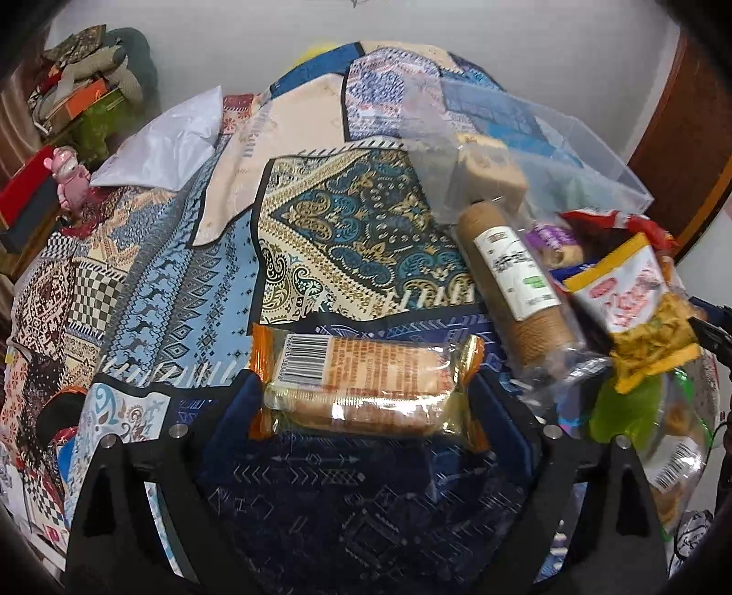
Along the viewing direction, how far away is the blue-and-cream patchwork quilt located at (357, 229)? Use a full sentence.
The camera's distance to the blue-and-cream patchwork quilt located at (357, 229) comes out to 7.7 in.

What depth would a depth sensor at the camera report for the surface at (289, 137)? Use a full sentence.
Along the camera's viewing axis, the surface at (289, 137) is 10.4 in out.

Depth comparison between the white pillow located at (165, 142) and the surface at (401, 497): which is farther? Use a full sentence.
Of the white pillow located at (165, 142) and the surface at (401, 497), the more distant from the viewpoint is the white pillow located at (165, 142).

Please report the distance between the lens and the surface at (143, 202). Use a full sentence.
From the viewpoint of this photo, the surface at (143, 202) is 16.7 in away.

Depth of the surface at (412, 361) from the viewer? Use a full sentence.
The range from the camera to the surface at (412, 361) is 4.4 in.

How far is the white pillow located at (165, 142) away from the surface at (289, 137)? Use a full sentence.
The white pillow located at (165, 142) and the surface at (289, 137) sit about 21.7 in from each other.

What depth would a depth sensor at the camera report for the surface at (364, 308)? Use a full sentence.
The distance between the lens and the surface at (364, 308) is 6.2 in.

